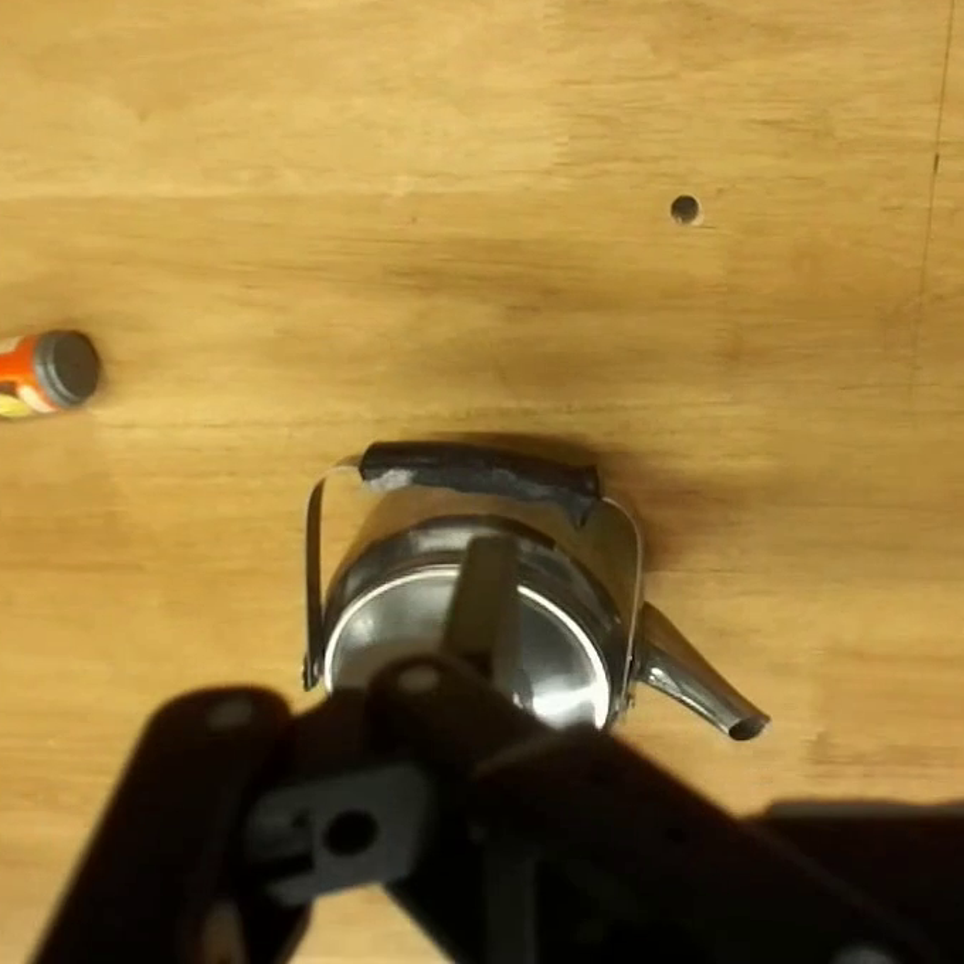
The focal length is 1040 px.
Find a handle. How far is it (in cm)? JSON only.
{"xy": [427, 462], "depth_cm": 32.3}
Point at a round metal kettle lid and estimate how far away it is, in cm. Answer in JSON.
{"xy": [390, 621], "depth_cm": 32.7}
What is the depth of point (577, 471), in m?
0.328
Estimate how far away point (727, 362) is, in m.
0.371
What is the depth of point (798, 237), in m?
0.349
